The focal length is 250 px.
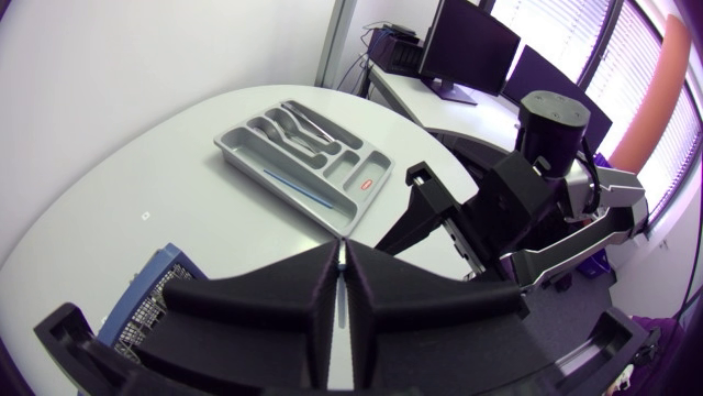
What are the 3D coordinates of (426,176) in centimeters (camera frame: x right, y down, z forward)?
(7.5, -0.3, 21.0)

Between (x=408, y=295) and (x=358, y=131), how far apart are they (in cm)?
73.6

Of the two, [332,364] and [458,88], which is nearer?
[332,364]

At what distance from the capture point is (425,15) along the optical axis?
61.96 inches

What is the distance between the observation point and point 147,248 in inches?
13.53

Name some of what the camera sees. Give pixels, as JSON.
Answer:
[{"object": "organizer", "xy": [237, 149]}]

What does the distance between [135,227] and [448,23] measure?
1.324 metres

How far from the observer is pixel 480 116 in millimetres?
1219

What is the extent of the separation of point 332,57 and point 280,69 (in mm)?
270

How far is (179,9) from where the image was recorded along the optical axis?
16.93 inches

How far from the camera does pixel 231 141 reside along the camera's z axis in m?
0.545

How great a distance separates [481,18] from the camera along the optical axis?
90.5 centimetres

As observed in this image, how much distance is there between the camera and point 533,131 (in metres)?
0.138

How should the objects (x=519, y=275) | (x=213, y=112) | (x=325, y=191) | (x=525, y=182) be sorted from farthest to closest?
(x=213, y=112)
(x=325, y=191)
(x=519, y=275)
(x=525, y=182)

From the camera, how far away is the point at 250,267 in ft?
1.271

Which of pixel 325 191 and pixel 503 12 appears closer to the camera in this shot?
pixel 325 191

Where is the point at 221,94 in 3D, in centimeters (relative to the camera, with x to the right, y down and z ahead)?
(-40.3, -28.7, 73.4)

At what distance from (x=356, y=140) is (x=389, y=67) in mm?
777
